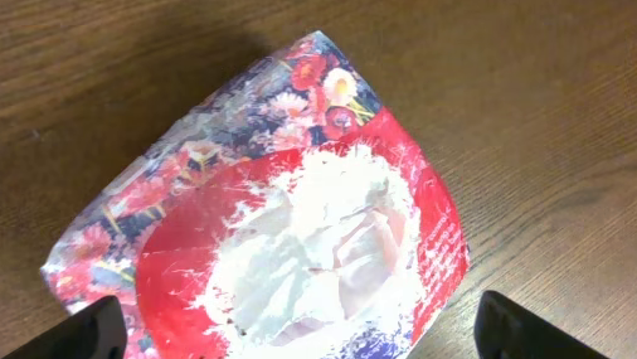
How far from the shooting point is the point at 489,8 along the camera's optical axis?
0.822ft

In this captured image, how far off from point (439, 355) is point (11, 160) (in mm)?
228

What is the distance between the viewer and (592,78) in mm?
282

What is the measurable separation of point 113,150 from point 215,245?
0.253 feet

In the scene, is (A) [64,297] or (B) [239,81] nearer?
(A) [64,297]

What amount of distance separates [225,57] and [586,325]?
11.00 inches

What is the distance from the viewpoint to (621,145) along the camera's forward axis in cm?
29.1

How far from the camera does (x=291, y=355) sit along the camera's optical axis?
0.137 metres

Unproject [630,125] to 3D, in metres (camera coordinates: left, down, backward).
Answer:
(-0.222, -0.039, -0.296)

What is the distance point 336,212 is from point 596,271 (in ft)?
0.762

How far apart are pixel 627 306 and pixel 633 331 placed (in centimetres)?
1.8

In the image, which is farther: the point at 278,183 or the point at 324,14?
the point at 324,14

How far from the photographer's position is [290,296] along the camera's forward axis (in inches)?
5.30

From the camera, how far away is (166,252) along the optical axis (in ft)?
0.405

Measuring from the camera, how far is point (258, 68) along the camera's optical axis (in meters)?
0.145

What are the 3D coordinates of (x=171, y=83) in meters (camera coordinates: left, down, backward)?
(0.066, -0.043, -0.181)

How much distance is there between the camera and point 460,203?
0.238m

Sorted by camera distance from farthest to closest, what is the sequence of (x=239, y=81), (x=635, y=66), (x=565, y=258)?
1. (x=635, y=66)
2. (x=565, y=258)
3. (x=239, y=81)

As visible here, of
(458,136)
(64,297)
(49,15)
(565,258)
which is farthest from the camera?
(565,258)

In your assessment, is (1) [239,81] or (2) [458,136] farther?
(2) [458,136]

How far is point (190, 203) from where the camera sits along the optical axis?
0.422 ft

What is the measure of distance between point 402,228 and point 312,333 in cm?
4.8

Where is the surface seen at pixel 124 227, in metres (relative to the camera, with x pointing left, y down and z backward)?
(0.059, 0.015, -0.122)
